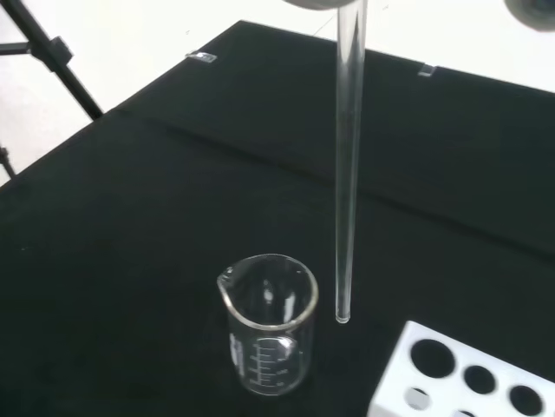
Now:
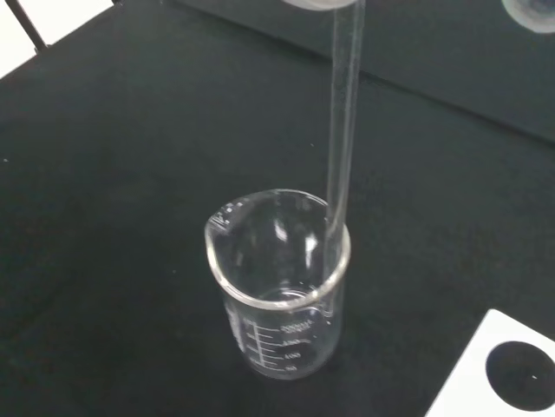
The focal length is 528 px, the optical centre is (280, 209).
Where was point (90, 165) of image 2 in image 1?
[96, 250]
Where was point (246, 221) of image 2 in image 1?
[243, 277]
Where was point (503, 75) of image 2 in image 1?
[402, 168]
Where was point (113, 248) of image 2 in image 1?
[126, 312]
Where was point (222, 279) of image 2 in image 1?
[236, 312]
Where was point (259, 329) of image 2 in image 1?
[261, 350]
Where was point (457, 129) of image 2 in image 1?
[375, 209]
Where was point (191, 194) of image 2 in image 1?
[182, 267]
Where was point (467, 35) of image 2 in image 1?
[375, 140]
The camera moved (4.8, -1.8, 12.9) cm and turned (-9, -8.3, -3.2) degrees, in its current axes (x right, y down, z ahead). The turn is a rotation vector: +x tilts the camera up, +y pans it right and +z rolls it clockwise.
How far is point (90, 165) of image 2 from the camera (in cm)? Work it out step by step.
In image 1: (96, 250)
Lens distortion: small
Corrected for the turn = (96, 250) rotated by (9, 8.3, 3.2) degrees = (178, 159)
Parallax in x = 178 − 90 = 88 px
Pixels from centre = 178 − 280 = -102 px
Depth = (focal length × move right − pixels from centre × move ahead) / parallax = (528 × 4.8 − (-102) × 12.9) / 88 = (2534.4 − (-1315.8)) / 88 = 3850.2 / 88 = 43.8 cm
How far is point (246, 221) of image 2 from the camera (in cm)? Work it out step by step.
In image 1: (243, 277)
Lens distortion: small
Corrected for the turn = (243, 277) rotated by (9, 8.3, 3.2) degrees = (318, 194)
Parallax in x = 318 − 246 = 72 px
Pixels from centre = 318 − 280 = 38 px
Depth = (focal length × move right − pixels from centre × move ahead) / parallax = (528 × 4.8 − 38 × 12.9) / 72 = (2534.4 − 490.2) / 72 = 2044.2 / 72 = 28.4 cm
